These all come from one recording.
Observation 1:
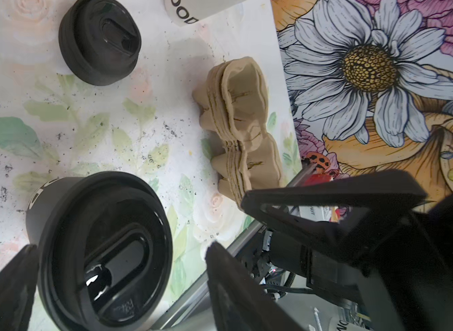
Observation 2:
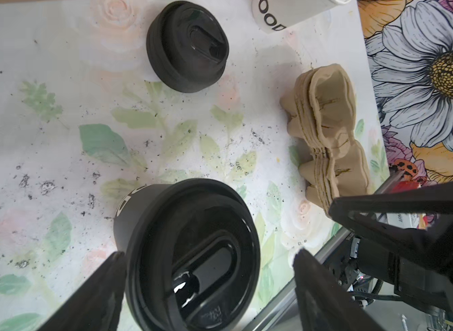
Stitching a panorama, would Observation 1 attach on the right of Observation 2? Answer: yes
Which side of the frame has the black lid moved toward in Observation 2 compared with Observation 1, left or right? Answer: right
